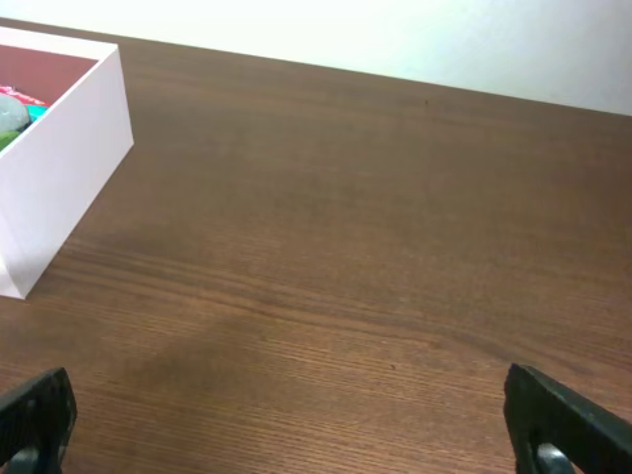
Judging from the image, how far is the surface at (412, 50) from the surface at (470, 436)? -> 47.8cm
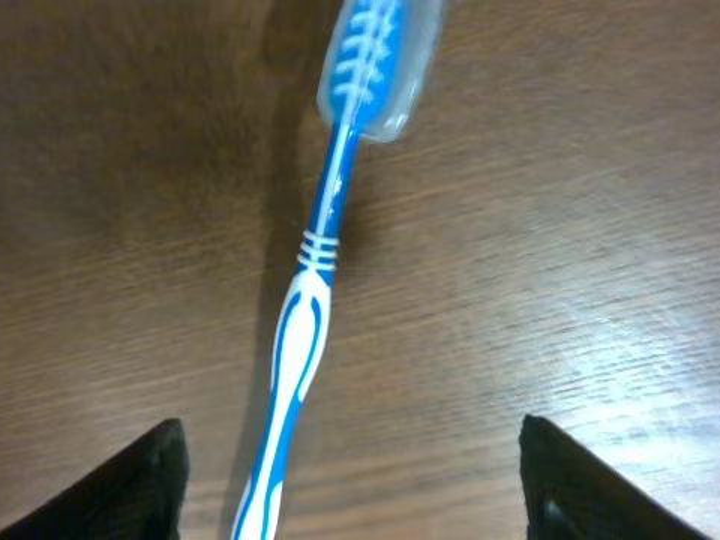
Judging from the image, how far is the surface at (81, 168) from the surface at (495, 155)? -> 11.0cm
